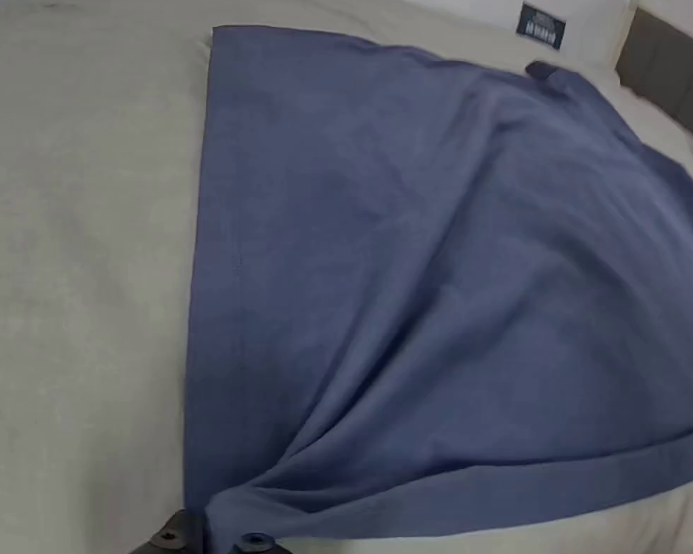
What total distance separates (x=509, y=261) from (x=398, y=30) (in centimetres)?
50.3

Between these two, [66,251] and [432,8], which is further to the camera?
[432,8]

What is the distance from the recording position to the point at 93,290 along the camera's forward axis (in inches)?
5.46

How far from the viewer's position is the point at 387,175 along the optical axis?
238mm

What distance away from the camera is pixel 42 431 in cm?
9.9

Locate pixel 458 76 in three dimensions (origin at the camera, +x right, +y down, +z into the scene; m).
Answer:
(0.130, -0.210, 0.398)

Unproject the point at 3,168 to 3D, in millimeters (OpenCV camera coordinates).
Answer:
(-196, -75, 175)

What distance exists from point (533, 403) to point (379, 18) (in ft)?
2.138

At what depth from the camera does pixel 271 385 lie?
0.455 feet

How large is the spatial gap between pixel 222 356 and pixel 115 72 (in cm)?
28.7

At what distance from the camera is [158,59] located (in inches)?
12.00

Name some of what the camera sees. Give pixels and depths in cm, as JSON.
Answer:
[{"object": "shirt", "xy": [461, 268], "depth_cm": 20.3}]

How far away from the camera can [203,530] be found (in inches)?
3.27

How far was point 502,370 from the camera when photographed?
0.173 meters

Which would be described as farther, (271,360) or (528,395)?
(528,395)

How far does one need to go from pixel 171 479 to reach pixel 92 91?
29.1 cm

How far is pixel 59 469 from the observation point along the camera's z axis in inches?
3.70

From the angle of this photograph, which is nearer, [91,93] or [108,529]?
[108,529]
